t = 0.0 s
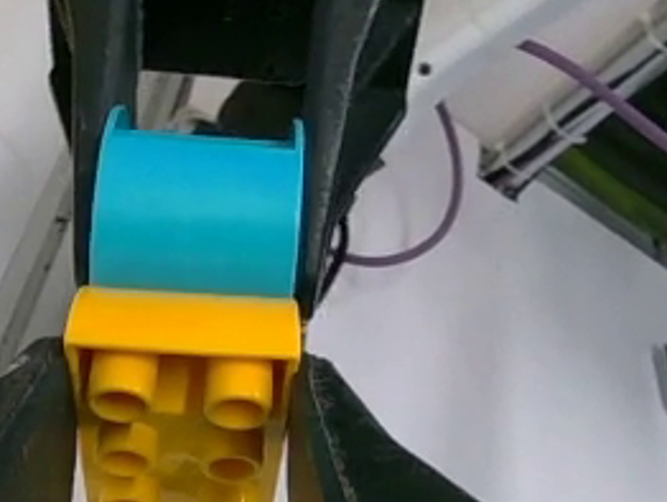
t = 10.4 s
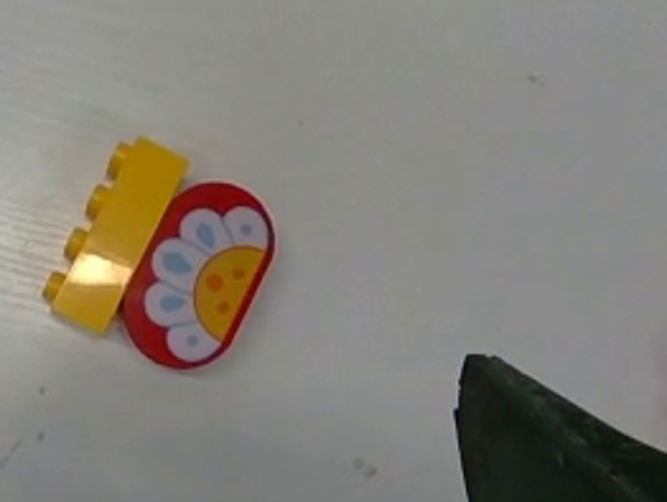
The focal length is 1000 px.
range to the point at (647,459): 0.103m
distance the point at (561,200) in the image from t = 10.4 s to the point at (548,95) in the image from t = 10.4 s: 0.040m
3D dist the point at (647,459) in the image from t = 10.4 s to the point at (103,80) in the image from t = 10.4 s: 0.283m
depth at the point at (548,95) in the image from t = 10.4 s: 0.395m
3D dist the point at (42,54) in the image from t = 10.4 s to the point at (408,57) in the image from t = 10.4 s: 0.135m
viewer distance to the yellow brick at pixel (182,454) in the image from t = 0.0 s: 0.149m
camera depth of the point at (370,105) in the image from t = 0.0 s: 0.222m
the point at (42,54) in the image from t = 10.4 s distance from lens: 0.344m
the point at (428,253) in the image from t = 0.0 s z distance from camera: 0.795m
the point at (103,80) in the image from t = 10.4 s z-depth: 0.349m
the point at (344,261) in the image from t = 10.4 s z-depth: 0.367m
